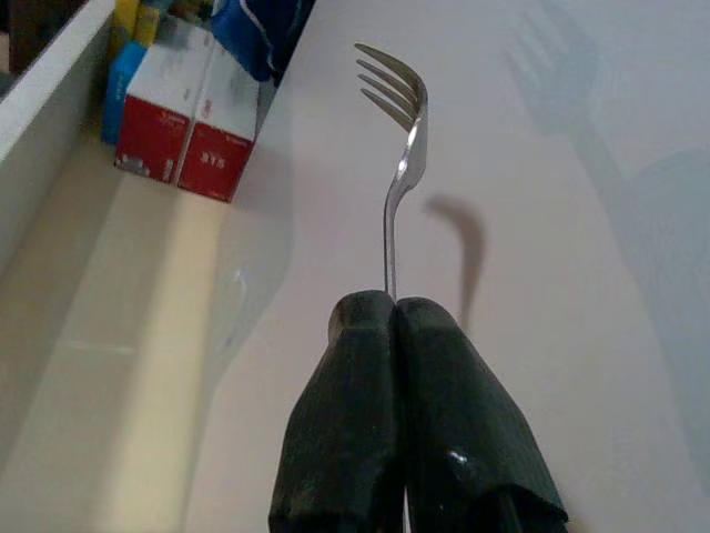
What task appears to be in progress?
The gripper appears to be holding or picking up a fork.
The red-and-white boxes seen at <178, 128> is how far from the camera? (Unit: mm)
approximately 707 millimetres
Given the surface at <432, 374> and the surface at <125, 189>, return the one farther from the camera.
the surface at <125, 189>
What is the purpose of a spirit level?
It shows whether a surface is horizontal or vertical.
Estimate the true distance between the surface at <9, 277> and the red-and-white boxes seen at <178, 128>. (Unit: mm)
approximately 314 millimetres
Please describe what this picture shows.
Two dark gripper fingers point toward a metal fork above a pale surface, with shadows on the surface and colourful packages in the upper left.
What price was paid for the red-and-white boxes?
The photo cannot tell.
